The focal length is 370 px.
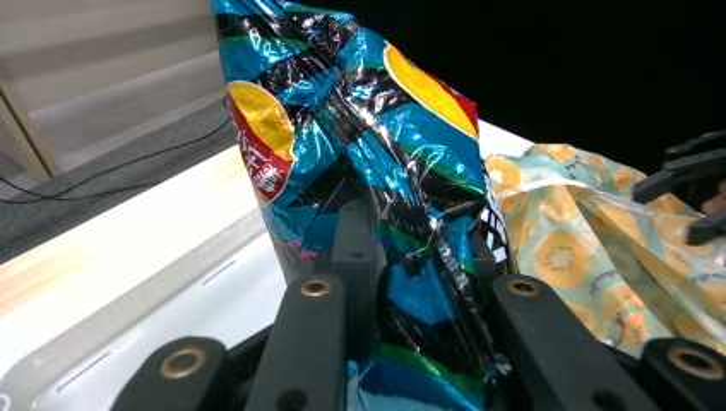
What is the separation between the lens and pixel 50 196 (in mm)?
1264

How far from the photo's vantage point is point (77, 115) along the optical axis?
1328mm

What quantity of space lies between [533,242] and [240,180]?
1.056 ft

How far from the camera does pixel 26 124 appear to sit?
3.880 feet

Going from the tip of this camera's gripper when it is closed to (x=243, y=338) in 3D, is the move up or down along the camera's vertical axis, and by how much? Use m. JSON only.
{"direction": "down", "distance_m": 0.101}

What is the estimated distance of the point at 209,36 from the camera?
1.642m

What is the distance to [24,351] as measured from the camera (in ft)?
0.806

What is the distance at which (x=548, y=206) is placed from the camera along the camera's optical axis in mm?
320

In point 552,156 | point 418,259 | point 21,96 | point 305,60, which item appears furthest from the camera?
point 21,96

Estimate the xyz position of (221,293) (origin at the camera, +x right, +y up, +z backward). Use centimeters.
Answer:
(-12.5, -7.7, -32.7)

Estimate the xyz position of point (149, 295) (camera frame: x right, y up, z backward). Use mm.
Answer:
(-175, -73, -302)

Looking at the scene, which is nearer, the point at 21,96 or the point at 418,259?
the point at 418,259

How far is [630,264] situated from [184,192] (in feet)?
1.480

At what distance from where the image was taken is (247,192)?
0.421 m

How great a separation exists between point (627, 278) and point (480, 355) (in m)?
0.313

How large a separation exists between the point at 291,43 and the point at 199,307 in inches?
10.68

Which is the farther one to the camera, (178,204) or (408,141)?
(178,204)

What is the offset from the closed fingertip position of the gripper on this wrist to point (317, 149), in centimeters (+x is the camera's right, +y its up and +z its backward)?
(-2.2, 2.3, 1.3)

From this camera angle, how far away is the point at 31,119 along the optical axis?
1.191 metres

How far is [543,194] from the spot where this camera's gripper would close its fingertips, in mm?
260

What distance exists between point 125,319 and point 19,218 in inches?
50.44

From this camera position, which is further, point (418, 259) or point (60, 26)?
point (60, 26)

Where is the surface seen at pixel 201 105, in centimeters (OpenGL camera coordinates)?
(-76.8, 47.7, -175.5)

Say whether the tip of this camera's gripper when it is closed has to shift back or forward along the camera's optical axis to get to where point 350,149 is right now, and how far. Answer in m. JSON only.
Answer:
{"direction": "back", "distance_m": 0.022}

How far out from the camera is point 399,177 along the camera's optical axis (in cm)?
8.6

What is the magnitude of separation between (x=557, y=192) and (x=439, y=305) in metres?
0.289

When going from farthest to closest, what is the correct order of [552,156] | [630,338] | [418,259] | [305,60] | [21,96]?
1. [21,96]
2. [552,156]
3. [630,338]
4. [305,60]
5. [418,259]
